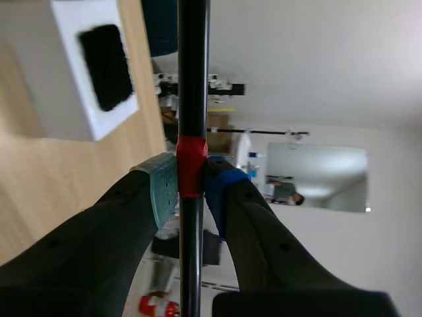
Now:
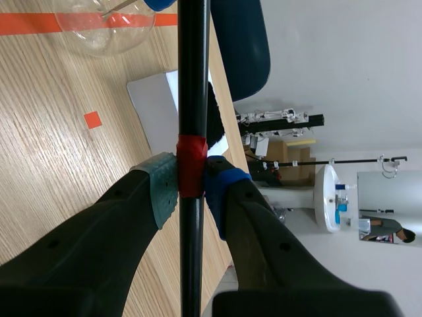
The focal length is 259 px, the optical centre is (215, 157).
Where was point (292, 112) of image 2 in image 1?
[216, 78]
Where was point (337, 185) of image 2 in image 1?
[250, 153]
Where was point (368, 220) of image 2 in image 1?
[272, 185]
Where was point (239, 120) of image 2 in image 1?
[161, 79]
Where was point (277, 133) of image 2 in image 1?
hidden
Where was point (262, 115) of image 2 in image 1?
hidden
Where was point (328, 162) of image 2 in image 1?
[244, 131]
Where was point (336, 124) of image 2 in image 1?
[255, 95]
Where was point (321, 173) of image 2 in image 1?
[237, 141]
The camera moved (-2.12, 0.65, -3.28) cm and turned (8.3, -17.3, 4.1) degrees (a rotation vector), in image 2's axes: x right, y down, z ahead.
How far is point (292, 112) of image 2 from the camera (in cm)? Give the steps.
Same point in image 1: (216, 78)
Lens distortion: small
With the camera's turn undone = (216, 78) rotated by (-8.3, 17.3, -4.1) degrees = (291, 113)
Disparity in x = 291 - 292 = -1 px, too small to triangulate
Depth by eye ≈ 189.8 cm
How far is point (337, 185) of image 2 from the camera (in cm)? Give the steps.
Same point in image 1: (250, 153)
Lens distortion: small
With the camera's turn undone = (250, 153) rotated by (-8.3, 17.3, -4.1) degrees = (337, 187)
Disparity in y = 187 - 185 = 2 px, too small to triangulate
Depth by eye ≈ 249.8 cm
